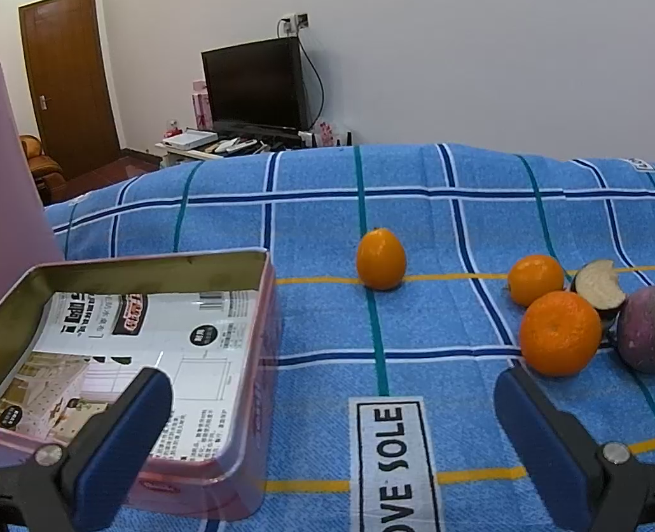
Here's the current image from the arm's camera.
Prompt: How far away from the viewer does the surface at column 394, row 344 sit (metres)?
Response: 0.224 metres

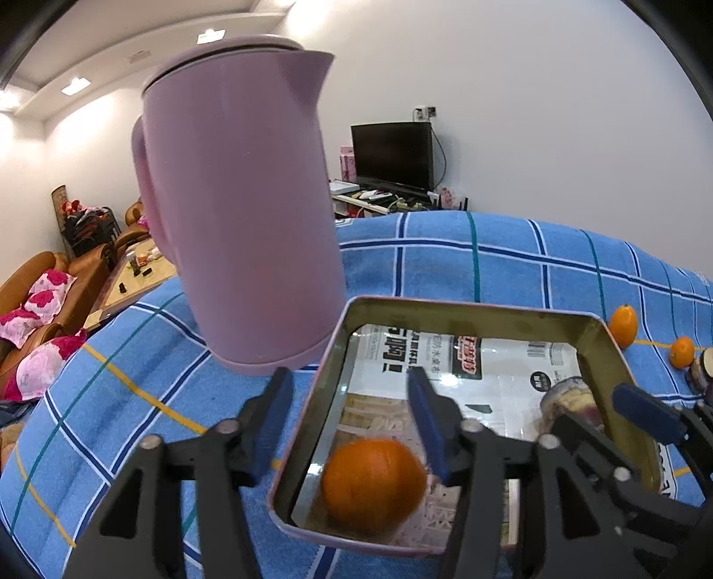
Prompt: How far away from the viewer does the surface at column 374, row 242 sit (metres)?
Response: 0.286 metres

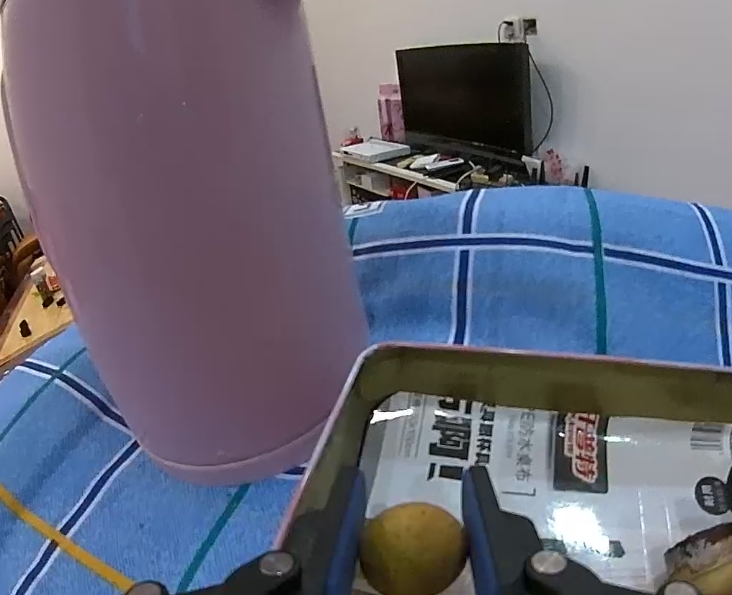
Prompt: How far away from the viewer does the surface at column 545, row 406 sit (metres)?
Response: 0.167 metres

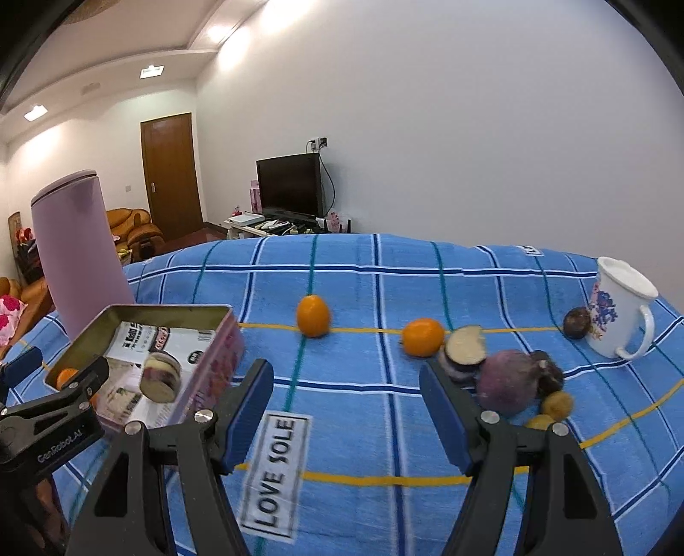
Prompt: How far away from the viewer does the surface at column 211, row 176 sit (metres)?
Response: 3.173 metres

